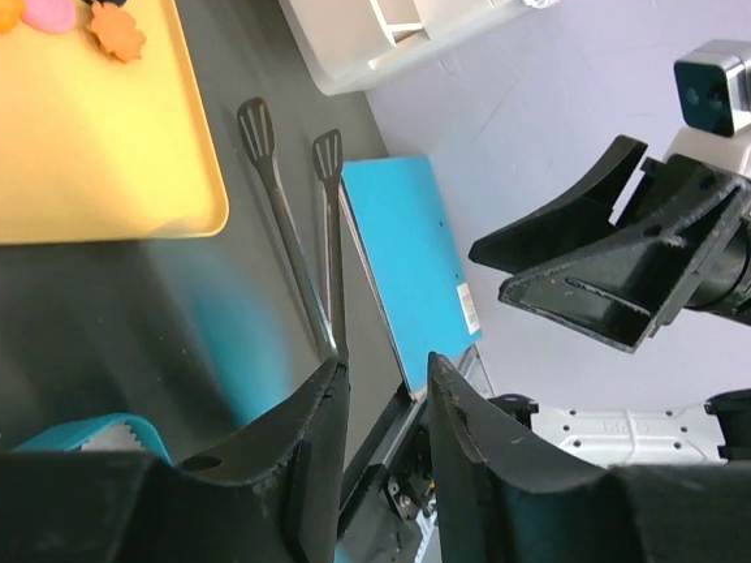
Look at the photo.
The distance between the lens and the orange cookie located at (113, 25) is 14 inches.
To be level with the tray located at (87, 146), the gripper must still advance 8 inches.
The left/right displacement of the orange cookie located at (113, 25) relative to the tool tip is 8 inches left.
The lateral shift required before the jaws line up with the tray located at (87, 146) is 8 inches left.
